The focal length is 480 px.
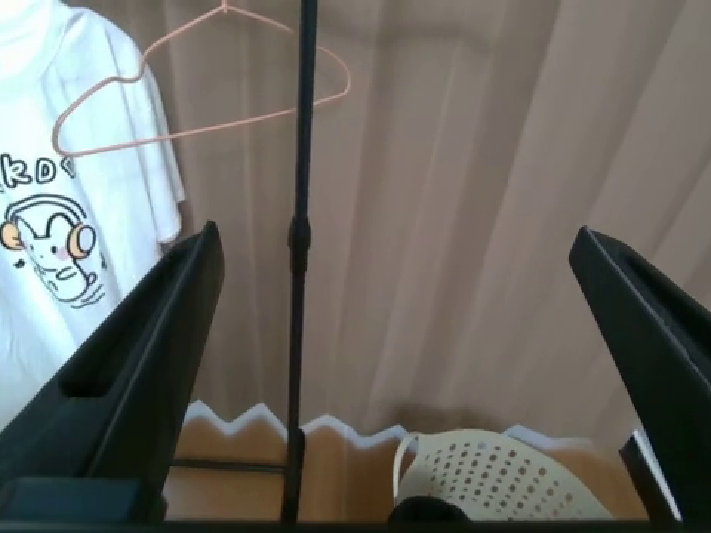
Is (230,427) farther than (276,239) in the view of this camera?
Yes

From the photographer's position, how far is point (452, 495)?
1148 millimetres

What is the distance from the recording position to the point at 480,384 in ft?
4.00

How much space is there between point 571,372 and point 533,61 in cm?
79.3

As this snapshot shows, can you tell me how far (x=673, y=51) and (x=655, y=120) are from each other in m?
0.11

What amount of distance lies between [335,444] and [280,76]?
98.4 centimetres

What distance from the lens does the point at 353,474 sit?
4.169 ft

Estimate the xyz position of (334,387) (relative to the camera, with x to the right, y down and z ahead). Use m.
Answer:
(-0.058, 0.326, 1.296)

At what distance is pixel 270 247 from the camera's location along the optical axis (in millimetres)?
997

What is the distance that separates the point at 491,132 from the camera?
2.698 ft

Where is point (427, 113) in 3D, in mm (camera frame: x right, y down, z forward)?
(120, -257, 800)

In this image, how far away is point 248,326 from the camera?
1.17 m

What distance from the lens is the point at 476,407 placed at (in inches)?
50.41

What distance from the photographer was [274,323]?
1134 millimetres

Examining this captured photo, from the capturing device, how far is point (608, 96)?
2.543 ft

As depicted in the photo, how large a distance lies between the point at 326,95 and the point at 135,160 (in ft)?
1.04

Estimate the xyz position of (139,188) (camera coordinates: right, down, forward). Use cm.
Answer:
(-34.9, -12.6, 77.7)

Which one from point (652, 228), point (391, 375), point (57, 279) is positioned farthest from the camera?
point (391, 375)

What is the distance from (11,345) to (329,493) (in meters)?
0.81

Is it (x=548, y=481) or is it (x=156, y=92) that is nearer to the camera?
(x=156, y=92)

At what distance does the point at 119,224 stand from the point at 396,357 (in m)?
0.68

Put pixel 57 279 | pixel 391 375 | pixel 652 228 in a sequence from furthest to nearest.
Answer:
pixel 391 375, pixel 652 228, pixel 57 279

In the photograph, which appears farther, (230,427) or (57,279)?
(230,427)
